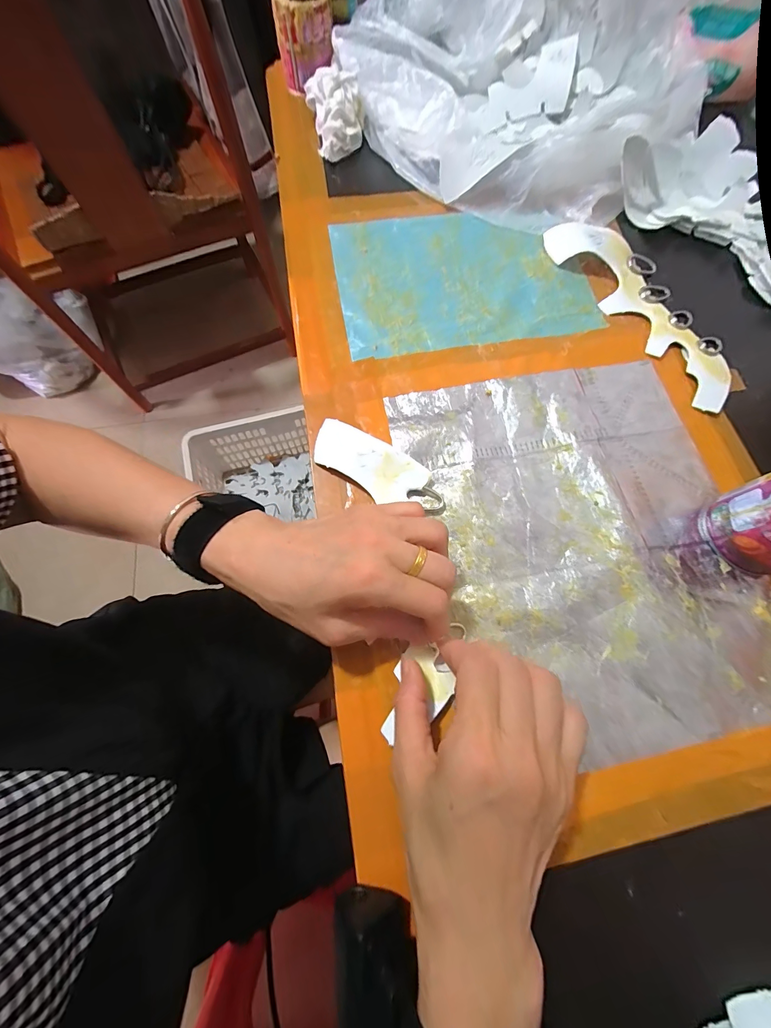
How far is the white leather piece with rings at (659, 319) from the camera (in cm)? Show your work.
Endpoints: (560, 224), (727, 397)
Actual size ≈ 22.2 cm
Size in the image = √((727 − 560)² + (397 − 224)²) = 240 px
Focal length ≈ 360 px
Depth = focal length × actual size / size in the image = 360 × 22.2 / 240 = 33.3 cm
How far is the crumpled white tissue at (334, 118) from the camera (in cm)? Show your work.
Endpoints: (324, 67), (348, 156)
Actual size ≈ 10.1 cm
Size in the image = √((348 − 324)² + (156 − 67)²) = 92 px
Depth = focal length × actual size / size in the image = 360 × 10.1 / 92 = 39.5 cm
